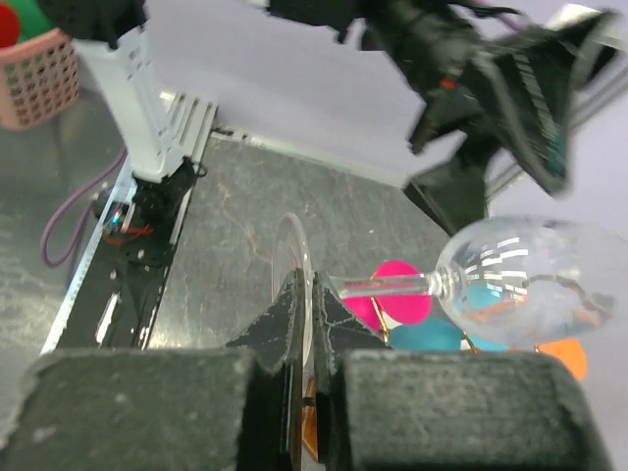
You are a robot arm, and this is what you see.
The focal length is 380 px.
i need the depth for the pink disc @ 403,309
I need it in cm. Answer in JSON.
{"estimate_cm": 41}
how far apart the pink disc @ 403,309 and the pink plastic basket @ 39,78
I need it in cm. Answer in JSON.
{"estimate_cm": 67}
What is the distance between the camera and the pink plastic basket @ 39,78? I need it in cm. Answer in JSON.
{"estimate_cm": 61}
